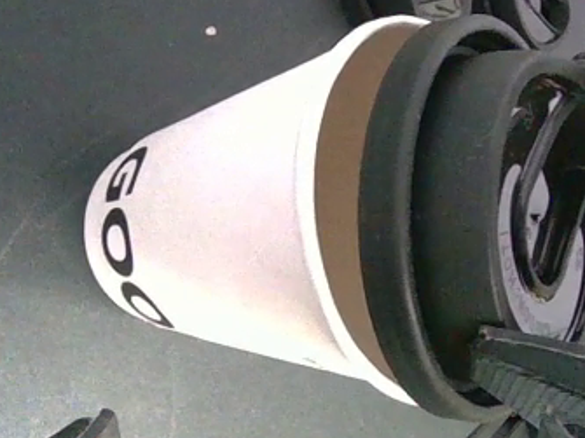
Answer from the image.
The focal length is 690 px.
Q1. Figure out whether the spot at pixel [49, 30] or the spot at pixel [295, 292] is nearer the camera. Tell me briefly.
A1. The spot at pixel [295, 292].

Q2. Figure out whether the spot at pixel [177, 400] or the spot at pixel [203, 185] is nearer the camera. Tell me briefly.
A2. The spot at pixel [203, 185].

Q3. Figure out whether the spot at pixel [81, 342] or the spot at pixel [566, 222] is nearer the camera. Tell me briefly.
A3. The spot at pixel [566, 222].

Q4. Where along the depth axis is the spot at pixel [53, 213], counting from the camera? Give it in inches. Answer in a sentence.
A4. It's 8.2 inches away.

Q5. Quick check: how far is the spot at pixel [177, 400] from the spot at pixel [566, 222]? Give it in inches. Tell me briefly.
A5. About 5.6 inches, straight-line.

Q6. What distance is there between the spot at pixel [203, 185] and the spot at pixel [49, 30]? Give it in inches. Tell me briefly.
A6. Around 3.4 inches, point to point.

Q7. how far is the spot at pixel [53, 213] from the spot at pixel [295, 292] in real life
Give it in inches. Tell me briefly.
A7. About 4.0 inches, straight-line.

